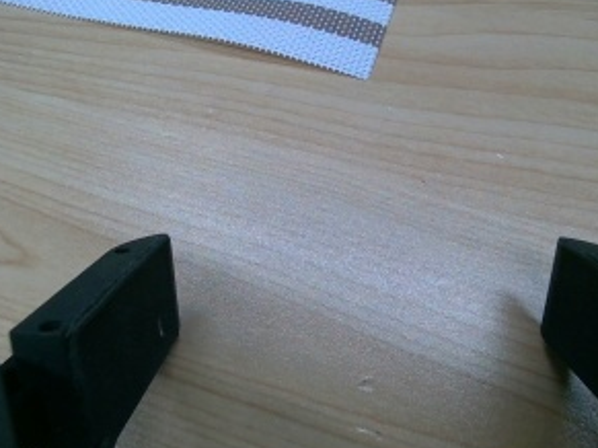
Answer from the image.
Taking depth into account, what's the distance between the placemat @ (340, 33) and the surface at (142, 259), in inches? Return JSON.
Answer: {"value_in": 4}
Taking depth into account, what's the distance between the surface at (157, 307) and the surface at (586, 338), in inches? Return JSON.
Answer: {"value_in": 3}
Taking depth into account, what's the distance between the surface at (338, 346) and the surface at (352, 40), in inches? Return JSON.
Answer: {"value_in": 4}
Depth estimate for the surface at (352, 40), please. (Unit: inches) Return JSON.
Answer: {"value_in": 6}
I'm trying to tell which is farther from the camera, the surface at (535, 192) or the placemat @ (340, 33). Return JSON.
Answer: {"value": "placemat @ (340, 33)"}
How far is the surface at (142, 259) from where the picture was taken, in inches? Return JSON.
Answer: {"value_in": 3}
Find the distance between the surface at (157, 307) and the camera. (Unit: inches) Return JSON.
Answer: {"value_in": 3}
